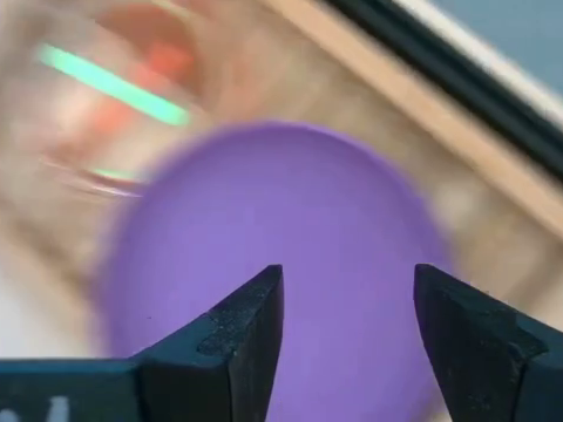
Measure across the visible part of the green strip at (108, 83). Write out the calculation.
Actual size ≈ 11.5 cm
Opposite edges: (40, 49), (187, 122)
Size in the image = √((187 - 40)² + (122 - 49)²) = 164 px
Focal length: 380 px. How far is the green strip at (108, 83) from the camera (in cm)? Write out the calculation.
Depth = focal length · actual size / size in the image = 380 · 11.5 / 164 = 26.6 cm
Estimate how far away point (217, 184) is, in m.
0.224
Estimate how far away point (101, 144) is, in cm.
25.7
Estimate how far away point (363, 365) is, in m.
0.222
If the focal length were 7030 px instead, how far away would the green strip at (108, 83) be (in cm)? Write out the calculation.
Depth = focal length · actual size / size in the image = 7030 · 11.5 / 164 = 493.0 cm
